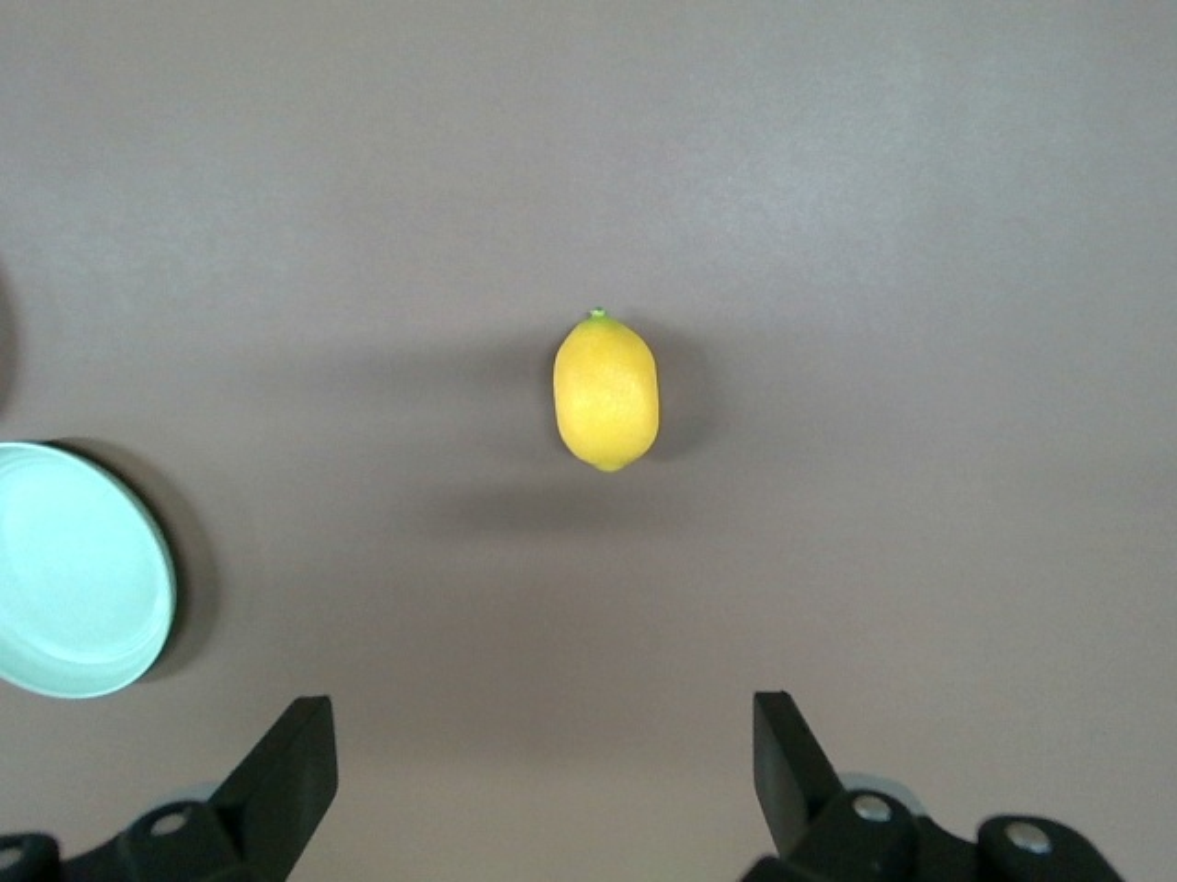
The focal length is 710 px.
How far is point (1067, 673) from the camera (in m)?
0.445
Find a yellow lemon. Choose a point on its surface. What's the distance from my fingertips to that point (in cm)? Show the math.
Where the fingertips would meet: pixel (546, 702), depth ≈ 16.4 cm
Yellow lemon: pixel (607, 375), depth ≈ 38.1 cm
Ahead = object depth − fingertip depth = 38.1 − 16.4 = 21.7 cm
Right of the fingertips ≈ 1.9 cm
Down from the fingertips ≈ -9.6 cm
Distance = √(ahead² + right² + down²) = √(21.7² + 1.9² + (-9.6)²) = 23.8 cm
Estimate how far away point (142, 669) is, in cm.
50.9
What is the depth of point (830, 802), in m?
0.109
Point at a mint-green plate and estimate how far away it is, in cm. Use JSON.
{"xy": [87, 574], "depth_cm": 51.7}
